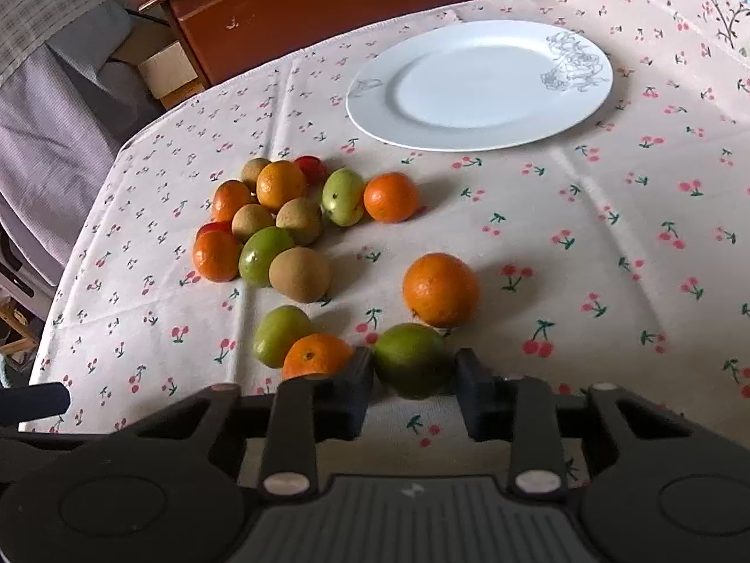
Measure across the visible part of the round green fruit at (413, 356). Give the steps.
Actual size ≈ 2.5 cm
Edge pixels: (408, 323), (420, 398)
Size in pixels = √((420 − 408)² + (398 − 323)²) = 76 px
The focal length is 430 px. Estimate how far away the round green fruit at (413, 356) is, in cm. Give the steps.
Depth = focal length × actual size / size in pixels = 430 × 2.5 / 76 = 14.1 cm
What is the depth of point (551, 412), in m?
0.079
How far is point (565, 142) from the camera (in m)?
0.247
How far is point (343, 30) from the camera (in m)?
0.437
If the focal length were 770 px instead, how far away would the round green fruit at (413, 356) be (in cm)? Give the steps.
Depth = focal length × actual size / size in pixels = 770 × 2.5 / 76 = 25.3 cm
